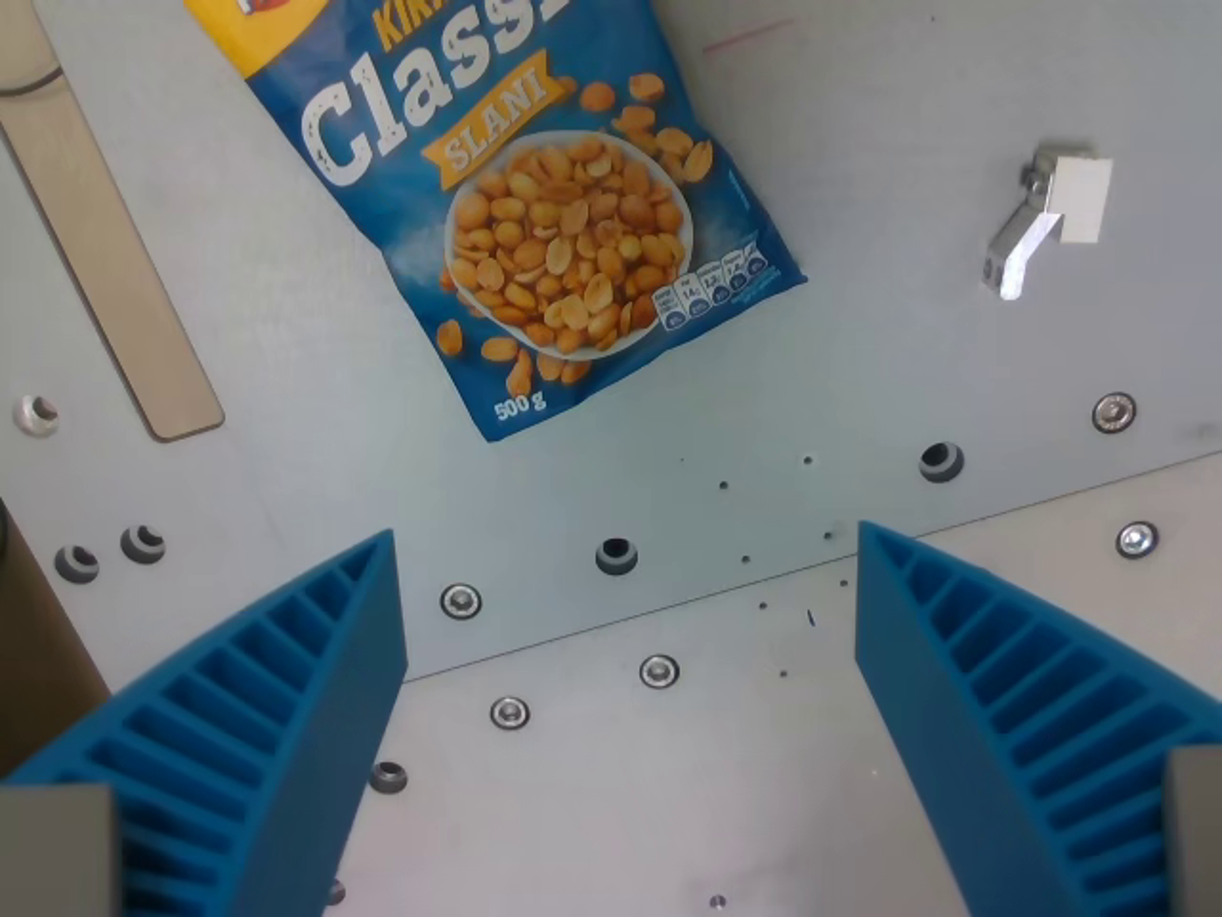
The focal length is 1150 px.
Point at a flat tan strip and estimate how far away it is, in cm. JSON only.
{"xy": [104, 247], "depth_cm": 44.3}
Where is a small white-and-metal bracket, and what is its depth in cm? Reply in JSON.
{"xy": [1047, 211], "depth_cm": 43.4}
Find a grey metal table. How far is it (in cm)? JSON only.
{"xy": [896, 325], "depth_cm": 46.6}
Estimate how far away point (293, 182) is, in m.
0.434
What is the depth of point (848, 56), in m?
0.420
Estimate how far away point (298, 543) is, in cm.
50.1
